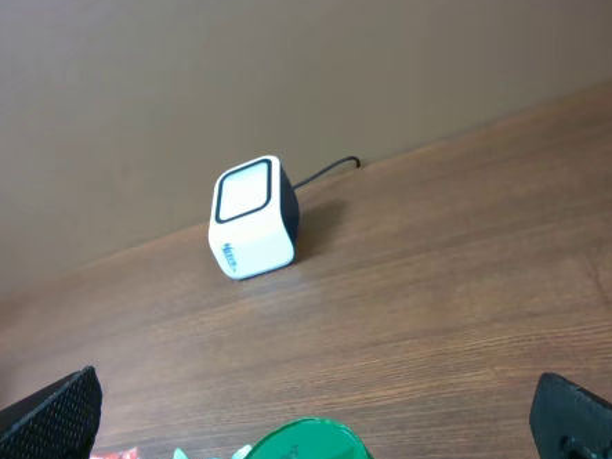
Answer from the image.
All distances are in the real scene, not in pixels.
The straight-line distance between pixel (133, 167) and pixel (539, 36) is 56cm.
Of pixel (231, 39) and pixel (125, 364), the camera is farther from pixel (231, 39).
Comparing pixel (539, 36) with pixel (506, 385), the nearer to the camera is pixel (506, 385).
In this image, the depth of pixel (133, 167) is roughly 68cm.
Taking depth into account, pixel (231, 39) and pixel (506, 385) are 48cm apart.
